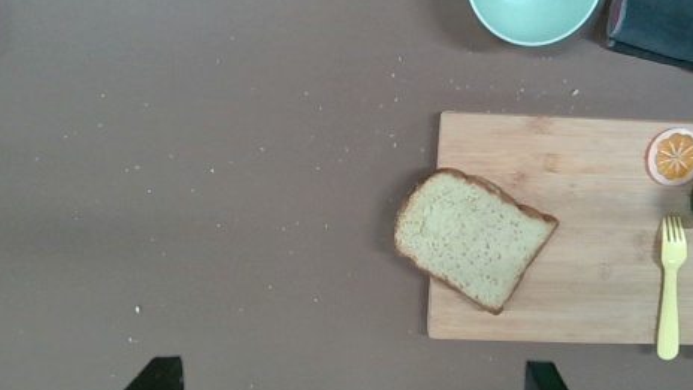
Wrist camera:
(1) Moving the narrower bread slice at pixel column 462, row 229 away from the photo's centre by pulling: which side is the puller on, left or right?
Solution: right
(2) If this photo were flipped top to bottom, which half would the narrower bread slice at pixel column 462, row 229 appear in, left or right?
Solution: right
